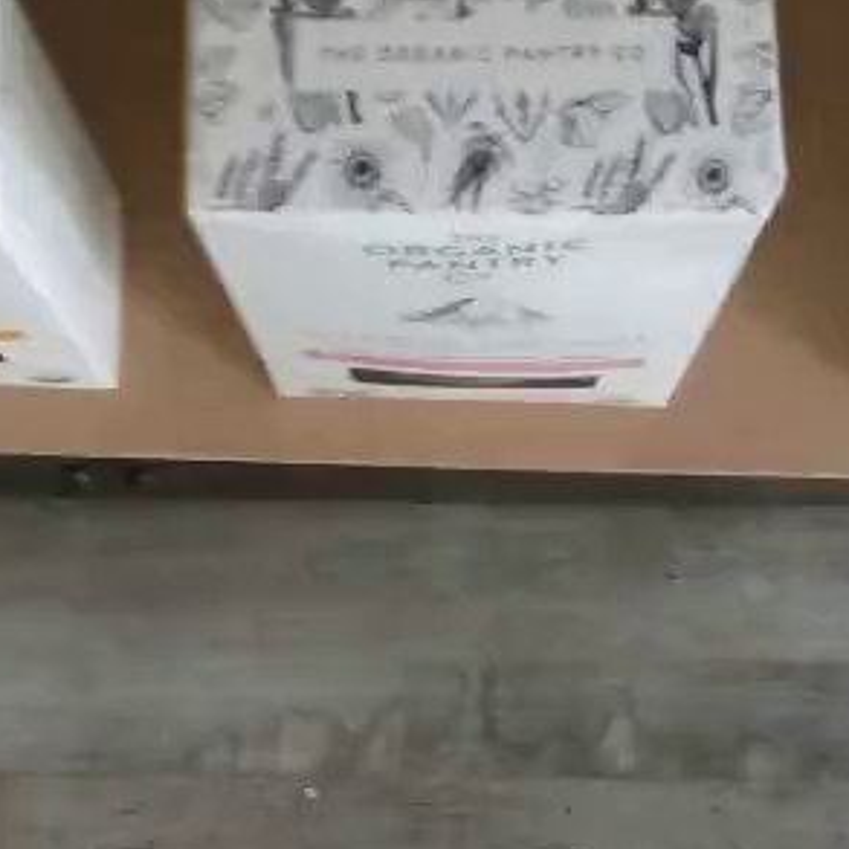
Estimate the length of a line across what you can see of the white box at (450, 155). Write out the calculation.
Real size ≈ 12.1 cm
Edges: (189, 151), (783, 162)
Size in the image = √((783 - 189)² + (162 - 151)²) = 594 px
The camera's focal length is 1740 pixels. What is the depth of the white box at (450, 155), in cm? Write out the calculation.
Depth = focal length × real size / size in the image = 1740 × 12.1 / 594 = 35.4 cm
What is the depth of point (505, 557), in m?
0.601
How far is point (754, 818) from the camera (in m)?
0.587
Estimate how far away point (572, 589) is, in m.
0.599
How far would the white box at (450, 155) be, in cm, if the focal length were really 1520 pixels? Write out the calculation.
Depth = focal length × real size / size in the image = 1520 × 12.1 / 594 = 31.0 cm
